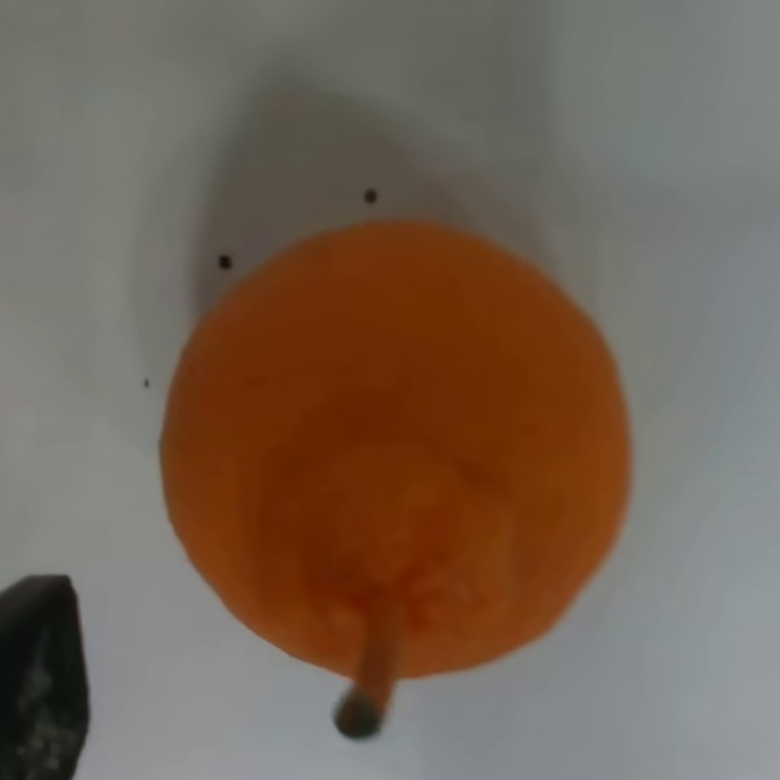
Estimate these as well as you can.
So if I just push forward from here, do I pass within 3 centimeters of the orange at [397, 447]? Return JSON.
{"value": true}
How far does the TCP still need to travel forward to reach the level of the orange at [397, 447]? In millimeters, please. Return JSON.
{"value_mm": 29}
